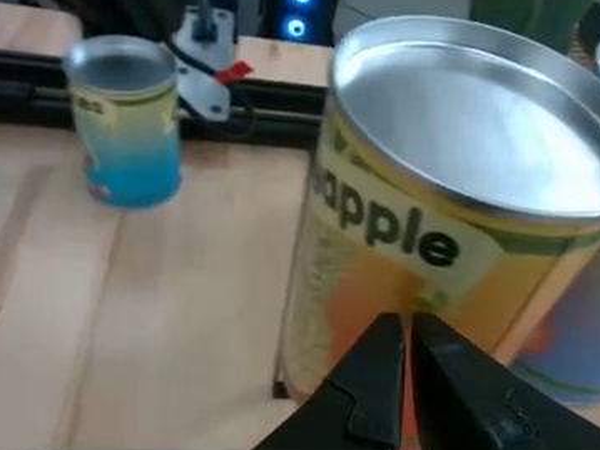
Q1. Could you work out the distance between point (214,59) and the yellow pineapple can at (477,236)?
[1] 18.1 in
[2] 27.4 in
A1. [1] 18.1 in

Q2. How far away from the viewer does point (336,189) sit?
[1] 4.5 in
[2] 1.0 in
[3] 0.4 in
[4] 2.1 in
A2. [1] 4.5 in

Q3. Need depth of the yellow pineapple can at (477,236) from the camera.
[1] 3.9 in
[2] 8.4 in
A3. [1] 3.9 in

